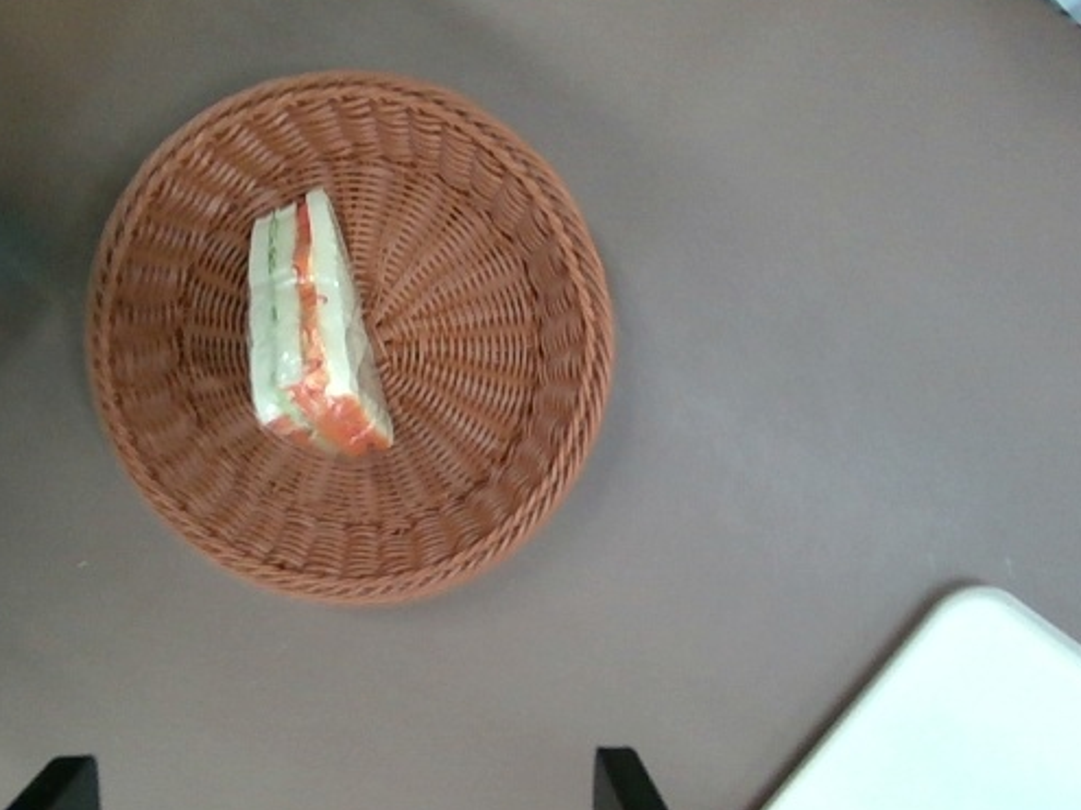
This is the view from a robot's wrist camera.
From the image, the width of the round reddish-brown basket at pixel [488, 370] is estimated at 29.1 cm.
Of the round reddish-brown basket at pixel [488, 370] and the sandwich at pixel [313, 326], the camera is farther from the round reddish-brown basket.
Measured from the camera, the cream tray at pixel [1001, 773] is 56.0 cm away.
